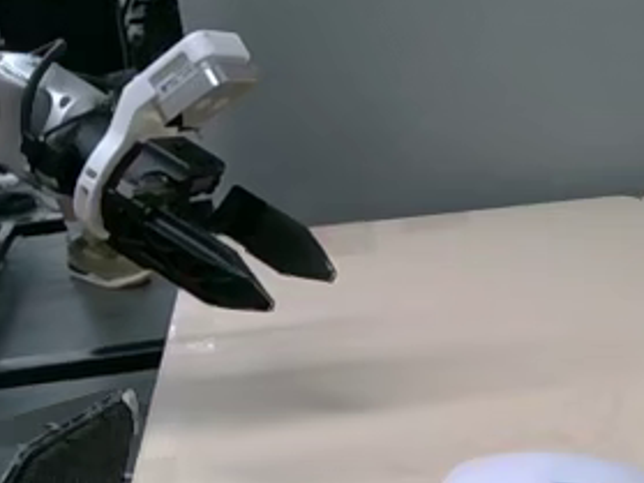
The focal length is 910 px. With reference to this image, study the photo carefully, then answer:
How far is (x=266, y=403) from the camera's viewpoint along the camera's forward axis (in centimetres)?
50.5

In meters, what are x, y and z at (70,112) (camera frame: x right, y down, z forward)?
(-0.127, -0.065, 0.477)

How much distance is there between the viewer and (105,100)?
487 millimetres

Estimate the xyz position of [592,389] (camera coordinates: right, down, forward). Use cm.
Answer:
(15.2, 8.3, 50.0)

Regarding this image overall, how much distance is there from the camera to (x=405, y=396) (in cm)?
50.5

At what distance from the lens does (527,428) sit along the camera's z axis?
468 millimetres

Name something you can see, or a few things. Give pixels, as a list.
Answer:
- table [388, 347]

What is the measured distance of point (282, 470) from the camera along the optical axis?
1.472ft

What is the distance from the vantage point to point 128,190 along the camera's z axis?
0.454 meters

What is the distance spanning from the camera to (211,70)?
0.440 meters

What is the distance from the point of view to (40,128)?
475 millimetres

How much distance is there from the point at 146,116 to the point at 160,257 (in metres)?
0.068
